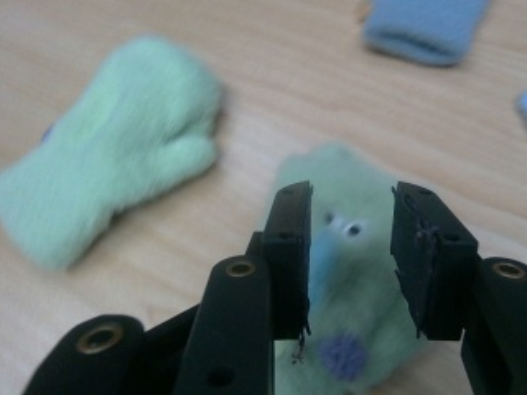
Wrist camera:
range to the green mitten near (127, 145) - 15 cm
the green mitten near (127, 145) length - 11 cm
